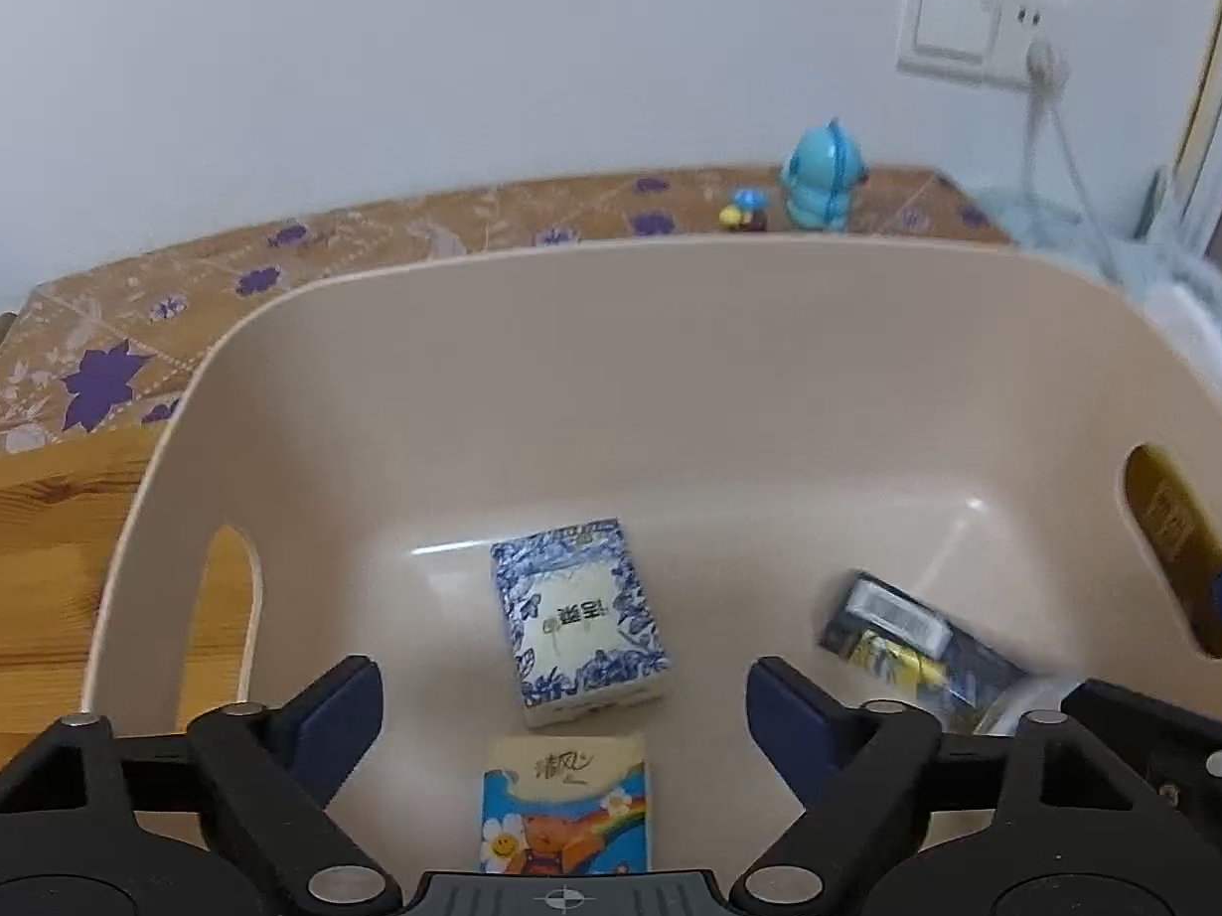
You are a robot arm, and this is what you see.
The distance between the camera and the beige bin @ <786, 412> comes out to 25.2 cm.
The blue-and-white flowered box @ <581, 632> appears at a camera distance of 23.1 cm.
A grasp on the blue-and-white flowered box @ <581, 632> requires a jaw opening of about 4.5 cm.
